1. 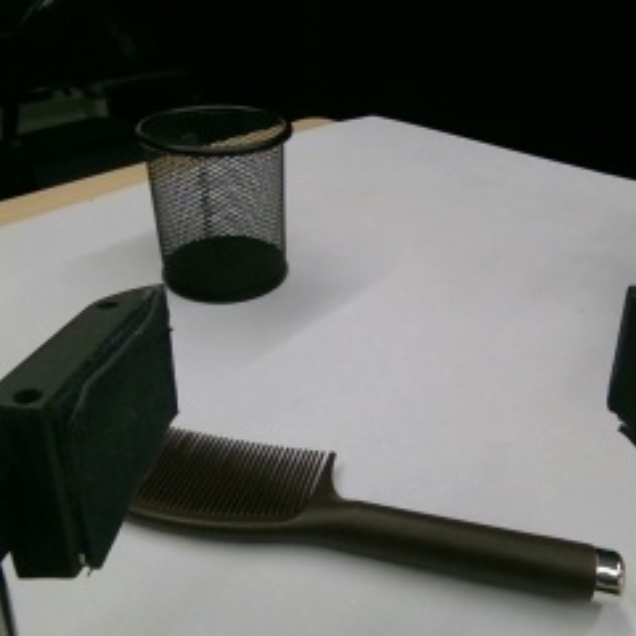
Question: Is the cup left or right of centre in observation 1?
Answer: left

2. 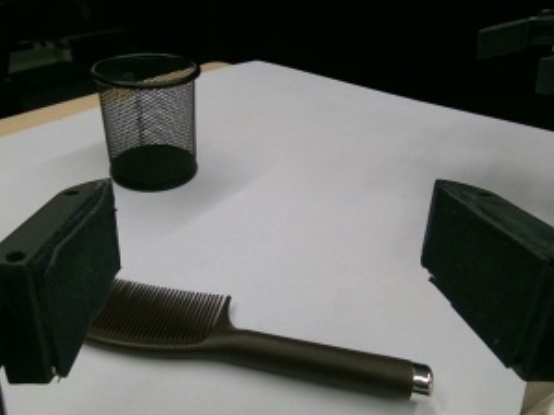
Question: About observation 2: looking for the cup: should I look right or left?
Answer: left

